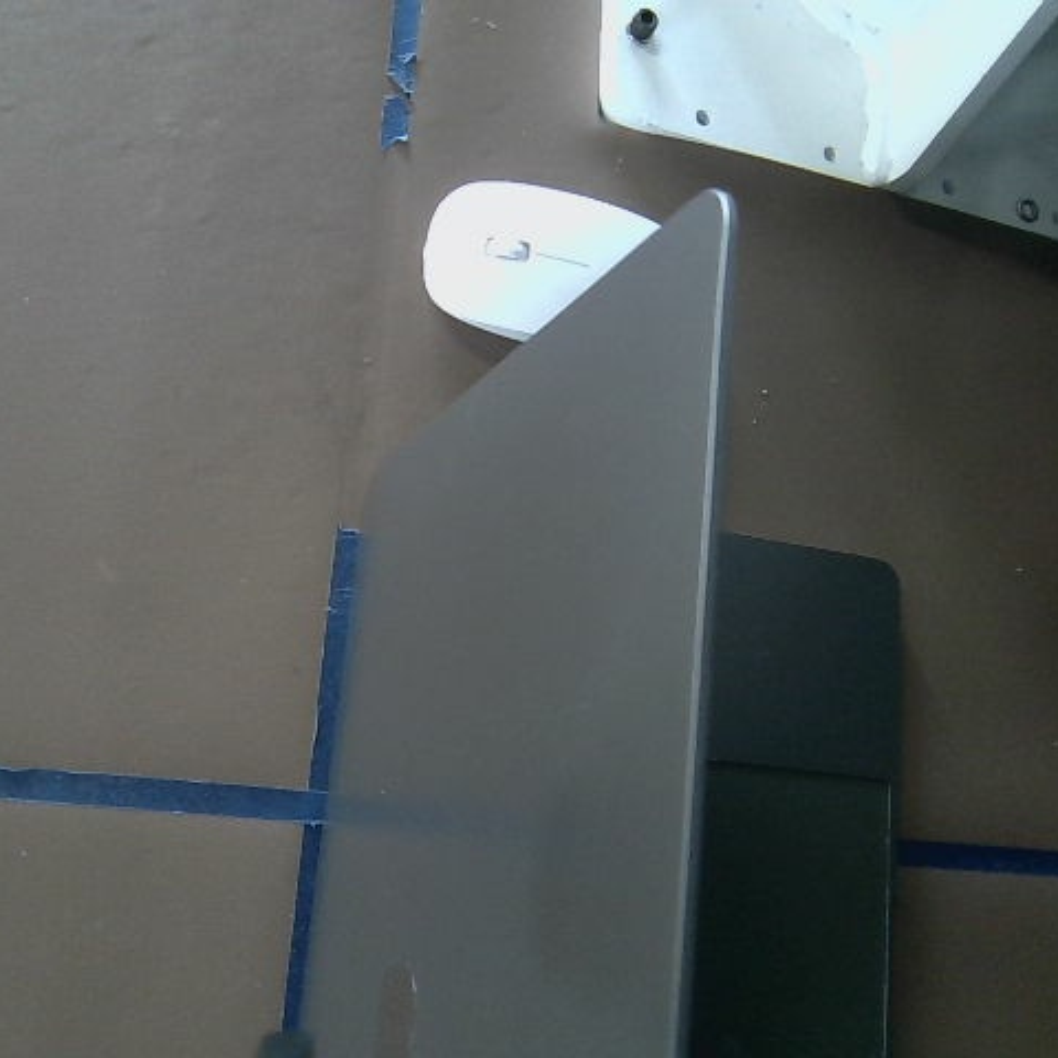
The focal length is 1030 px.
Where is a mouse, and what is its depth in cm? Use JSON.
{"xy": [514, 252], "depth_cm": 35.9}
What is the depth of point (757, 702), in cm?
36.8
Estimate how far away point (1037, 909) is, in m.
0.396
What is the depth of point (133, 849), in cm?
31.2
